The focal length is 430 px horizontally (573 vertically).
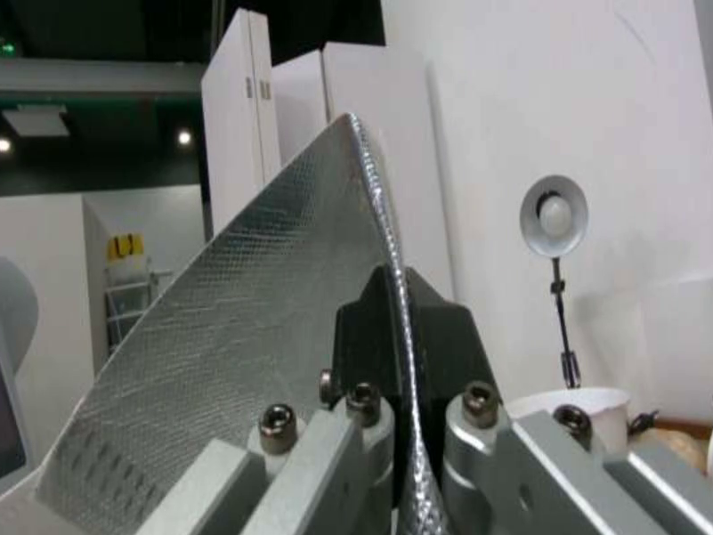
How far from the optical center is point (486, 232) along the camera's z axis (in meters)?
1.402

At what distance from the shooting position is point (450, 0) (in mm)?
1491

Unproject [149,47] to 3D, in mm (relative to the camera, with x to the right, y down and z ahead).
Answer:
(-1855, -1482, 3913)

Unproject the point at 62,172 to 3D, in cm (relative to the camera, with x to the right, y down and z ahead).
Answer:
(-327.1, -79.6, 482.8)

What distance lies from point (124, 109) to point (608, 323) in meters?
4.567

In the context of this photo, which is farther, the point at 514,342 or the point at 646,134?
the point at 514,342

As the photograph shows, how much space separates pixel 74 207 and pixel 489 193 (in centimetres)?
276.6

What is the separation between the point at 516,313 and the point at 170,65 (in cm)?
355.1

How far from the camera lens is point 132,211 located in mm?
5081

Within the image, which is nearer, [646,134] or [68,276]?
[646,134]

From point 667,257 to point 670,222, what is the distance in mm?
55

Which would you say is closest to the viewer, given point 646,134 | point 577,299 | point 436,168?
point 646,134

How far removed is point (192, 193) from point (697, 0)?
5298 millimetres

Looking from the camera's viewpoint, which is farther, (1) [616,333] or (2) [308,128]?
(2) [308,128]

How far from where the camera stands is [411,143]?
156.4cm

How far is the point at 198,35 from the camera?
3.911 metres

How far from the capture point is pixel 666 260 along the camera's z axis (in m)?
0.879

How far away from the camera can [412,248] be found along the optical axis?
1523 millimetres

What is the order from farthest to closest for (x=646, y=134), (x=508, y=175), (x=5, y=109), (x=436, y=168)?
(x=5, y=109)
(x=436, y=168)
(x=508, y=175)
(x=646, y=134)

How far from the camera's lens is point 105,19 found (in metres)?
3.447

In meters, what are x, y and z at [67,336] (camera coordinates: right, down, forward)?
(-1.870, 0.333, 2.791)

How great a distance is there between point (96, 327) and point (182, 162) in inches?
107.14

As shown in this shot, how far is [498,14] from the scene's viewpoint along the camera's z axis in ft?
4.205
